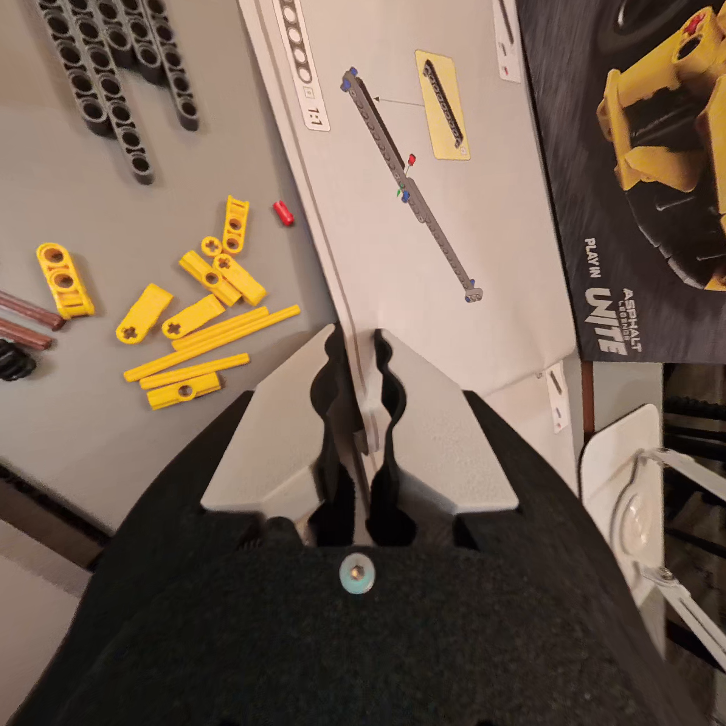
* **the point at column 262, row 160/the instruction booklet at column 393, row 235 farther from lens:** The instruction booklet at column 393, row 235
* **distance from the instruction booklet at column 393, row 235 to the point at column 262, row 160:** 2.7 in
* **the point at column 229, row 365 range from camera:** 5.0 in
